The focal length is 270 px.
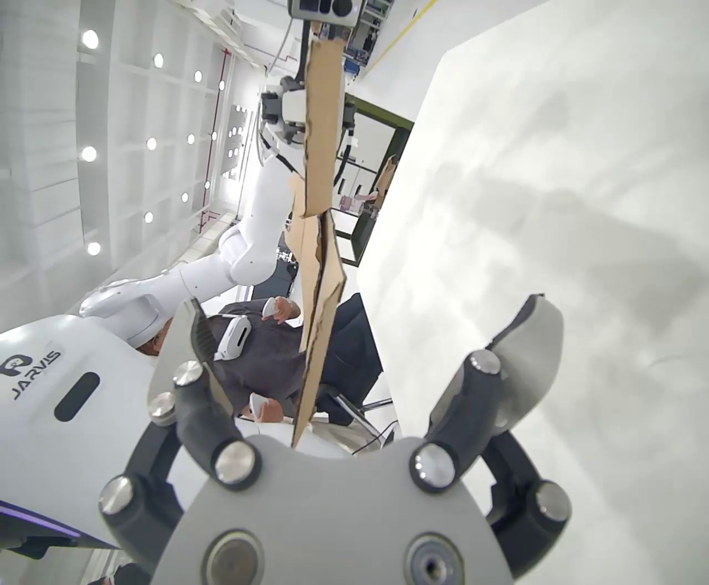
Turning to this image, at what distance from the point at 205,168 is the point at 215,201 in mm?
842

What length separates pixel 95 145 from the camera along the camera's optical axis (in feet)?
12.31

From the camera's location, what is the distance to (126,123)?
13.592ft

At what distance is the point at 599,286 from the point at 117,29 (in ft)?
20.13

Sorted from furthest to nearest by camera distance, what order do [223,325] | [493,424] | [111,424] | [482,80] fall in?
[223,325], [482,80], [111,424], [493,424]

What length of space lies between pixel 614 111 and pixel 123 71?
6102 millimetres

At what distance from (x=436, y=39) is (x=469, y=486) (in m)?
2.99

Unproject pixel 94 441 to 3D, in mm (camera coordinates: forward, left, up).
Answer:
(294, 308, -194)

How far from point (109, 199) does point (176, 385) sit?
5.95 m

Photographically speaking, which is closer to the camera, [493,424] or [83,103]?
[493,424]

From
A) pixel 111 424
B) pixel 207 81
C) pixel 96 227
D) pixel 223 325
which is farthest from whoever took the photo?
pixel 207 81

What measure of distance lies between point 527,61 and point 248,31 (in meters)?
7.59

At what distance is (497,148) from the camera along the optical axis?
33.6 centimetres

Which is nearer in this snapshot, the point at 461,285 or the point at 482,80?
the point at 461,285

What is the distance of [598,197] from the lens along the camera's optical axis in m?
0.20

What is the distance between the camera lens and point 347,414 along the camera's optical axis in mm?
981

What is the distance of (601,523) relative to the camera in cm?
14.8

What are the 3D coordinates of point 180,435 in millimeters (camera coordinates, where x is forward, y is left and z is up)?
(66, 44, -40)

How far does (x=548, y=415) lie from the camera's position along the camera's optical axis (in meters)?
0.21

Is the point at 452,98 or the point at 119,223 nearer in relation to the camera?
the point at 452,98

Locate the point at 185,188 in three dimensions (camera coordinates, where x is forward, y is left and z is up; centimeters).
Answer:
(606.2, 381.3, 219.3)

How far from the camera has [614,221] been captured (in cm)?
19.0

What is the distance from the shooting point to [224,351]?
874 mm
